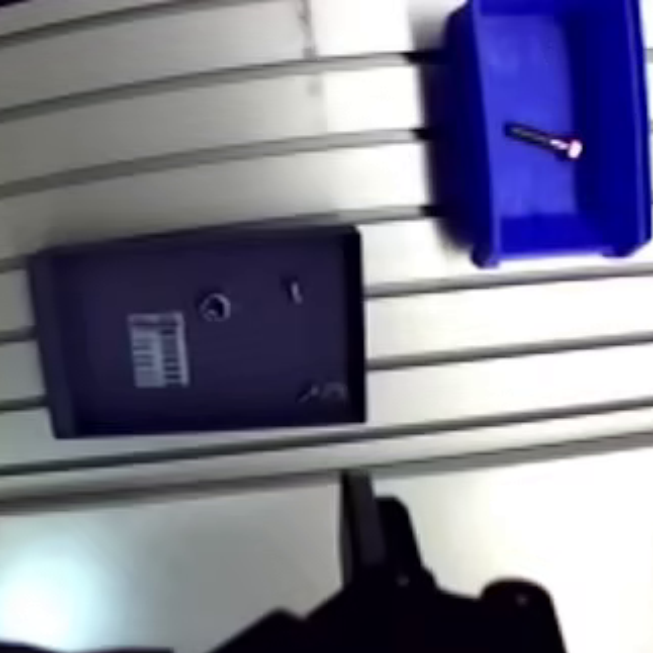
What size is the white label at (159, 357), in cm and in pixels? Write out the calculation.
Actual size ≈ 4.9 cm
Edge pixels: (155, 314), (162, 386)
Size in the image = √((162 - 155)² + (386 - 314)²) = 72 px
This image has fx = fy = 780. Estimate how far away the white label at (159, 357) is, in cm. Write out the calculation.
Depth = focal length · actual size / size in the image = 780 · 4.9 / 72 = 53.1 cm
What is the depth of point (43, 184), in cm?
48.0
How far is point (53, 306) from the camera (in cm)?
47.7
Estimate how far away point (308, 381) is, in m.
0.515
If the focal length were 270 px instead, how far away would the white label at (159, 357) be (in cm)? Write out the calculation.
Depth = focal length · actual size / size in the image = 270 · 4.9 / 72 = 18.4 cm
